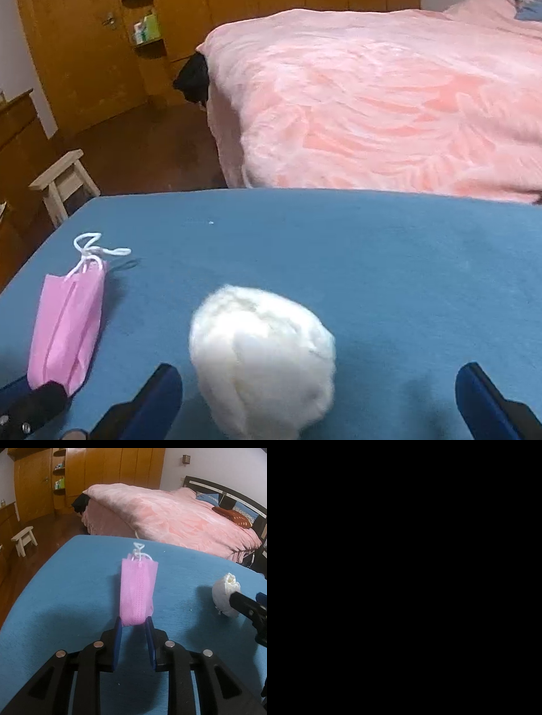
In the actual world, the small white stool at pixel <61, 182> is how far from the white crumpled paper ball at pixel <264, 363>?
1761 millimetres
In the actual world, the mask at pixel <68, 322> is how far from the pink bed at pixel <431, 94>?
452 millimetres
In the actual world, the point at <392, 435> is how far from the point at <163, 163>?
1854 millimetres
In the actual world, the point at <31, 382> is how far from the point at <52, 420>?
26 millimetres
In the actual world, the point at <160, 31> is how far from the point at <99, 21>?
825 millimetres
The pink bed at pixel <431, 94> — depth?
398 millimetres
